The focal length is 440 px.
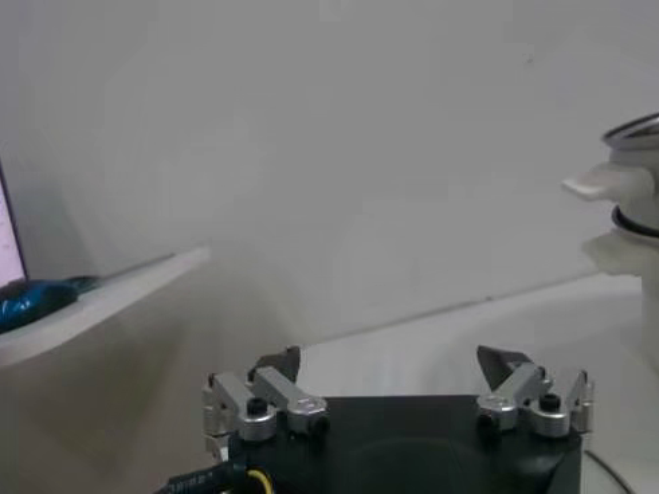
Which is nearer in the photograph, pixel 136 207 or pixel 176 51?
pixel 176 51

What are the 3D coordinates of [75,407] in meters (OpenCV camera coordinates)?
(-0.486, 0.309, 0.879)

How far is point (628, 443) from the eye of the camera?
0.312 meters

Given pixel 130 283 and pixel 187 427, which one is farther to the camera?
pixel 187 427

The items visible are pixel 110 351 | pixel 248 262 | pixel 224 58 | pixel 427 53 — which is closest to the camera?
pixel 427 53

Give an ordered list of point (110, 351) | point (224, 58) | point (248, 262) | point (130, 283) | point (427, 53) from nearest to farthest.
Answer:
point (130, 283)
point (427, 53)
point (224, 58)
point (248, 262)
point (110, 351)

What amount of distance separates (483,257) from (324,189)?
26.8 centimetres

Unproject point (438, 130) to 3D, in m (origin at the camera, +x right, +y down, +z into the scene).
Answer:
(0.160, -0.170, 0.641)

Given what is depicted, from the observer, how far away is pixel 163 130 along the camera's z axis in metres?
0.723

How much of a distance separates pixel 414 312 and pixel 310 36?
0.445m

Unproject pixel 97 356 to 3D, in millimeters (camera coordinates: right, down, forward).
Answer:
(-427, 202, 843)

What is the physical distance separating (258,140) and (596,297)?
53.6 centimetres

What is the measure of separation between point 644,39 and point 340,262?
0.527m

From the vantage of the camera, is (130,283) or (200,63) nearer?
(130,283)

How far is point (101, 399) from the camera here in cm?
86.4

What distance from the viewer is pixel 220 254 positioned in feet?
2.465

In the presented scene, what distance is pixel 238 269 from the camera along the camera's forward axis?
2.465 feet

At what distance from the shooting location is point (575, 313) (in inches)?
21.14

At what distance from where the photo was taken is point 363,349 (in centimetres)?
65.8

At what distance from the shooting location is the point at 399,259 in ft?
2.281

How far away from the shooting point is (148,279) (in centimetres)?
52.2

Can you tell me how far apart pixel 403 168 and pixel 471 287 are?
215 mm

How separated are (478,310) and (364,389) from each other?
0.746 feet
